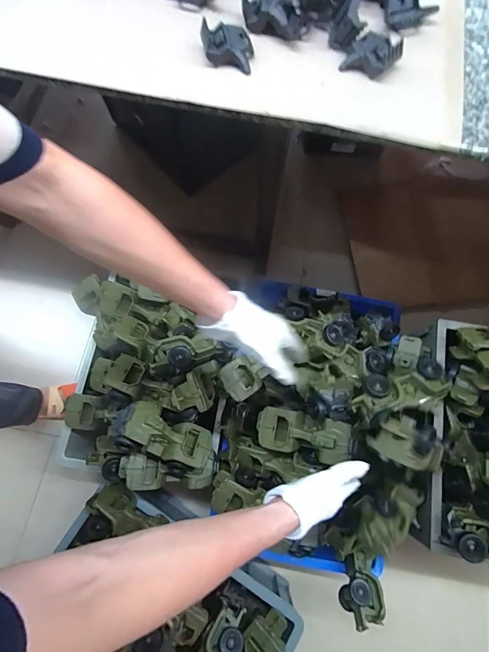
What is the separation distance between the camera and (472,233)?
1057 mm

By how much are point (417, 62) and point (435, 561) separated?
1.130m

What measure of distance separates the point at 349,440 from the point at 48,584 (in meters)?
0.485

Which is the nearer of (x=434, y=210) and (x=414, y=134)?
(x=414, y=134)

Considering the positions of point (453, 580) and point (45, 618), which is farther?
point (453, 580)

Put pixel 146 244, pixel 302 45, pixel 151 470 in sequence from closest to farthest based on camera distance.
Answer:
pixel 146 244 → pixel 302 45 → pixel 151 470

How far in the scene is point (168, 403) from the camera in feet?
2.208

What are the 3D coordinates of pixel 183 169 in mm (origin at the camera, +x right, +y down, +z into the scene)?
(-142, -370, 783)

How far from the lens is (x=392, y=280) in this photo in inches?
40.71

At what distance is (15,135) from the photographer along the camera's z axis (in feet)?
0.803

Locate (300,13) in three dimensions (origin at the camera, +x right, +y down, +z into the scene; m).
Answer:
(0.067, -0.374, 0.384)

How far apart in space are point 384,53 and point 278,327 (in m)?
0.328

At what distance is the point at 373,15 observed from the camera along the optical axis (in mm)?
399

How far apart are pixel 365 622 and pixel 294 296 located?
68.1cm

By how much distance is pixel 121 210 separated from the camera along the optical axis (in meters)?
0.308

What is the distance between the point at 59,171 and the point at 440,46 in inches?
17.85

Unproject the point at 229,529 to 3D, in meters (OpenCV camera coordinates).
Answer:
(-0.014, 0.205, 0.347)

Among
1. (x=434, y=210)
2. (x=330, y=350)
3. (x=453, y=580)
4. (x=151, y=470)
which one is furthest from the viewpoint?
(x=434, y=210)

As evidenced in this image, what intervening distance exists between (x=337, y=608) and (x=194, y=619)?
409mm

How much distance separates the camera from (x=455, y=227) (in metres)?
1.064

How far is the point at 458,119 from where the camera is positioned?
0.352 meters

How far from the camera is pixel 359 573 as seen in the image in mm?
684

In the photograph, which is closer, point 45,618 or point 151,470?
point 45,618
